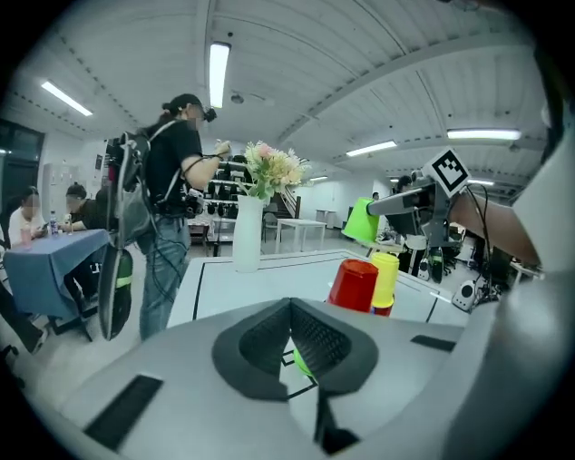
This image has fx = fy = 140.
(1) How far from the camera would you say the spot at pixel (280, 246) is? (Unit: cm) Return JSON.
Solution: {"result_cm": 340}
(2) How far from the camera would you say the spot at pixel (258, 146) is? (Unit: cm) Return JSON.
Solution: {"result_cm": 31}
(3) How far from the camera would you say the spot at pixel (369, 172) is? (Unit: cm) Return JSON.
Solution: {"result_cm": 415}
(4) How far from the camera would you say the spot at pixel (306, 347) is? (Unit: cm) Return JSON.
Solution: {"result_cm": 8}
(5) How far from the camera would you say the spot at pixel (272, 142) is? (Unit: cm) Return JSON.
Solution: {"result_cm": 343}
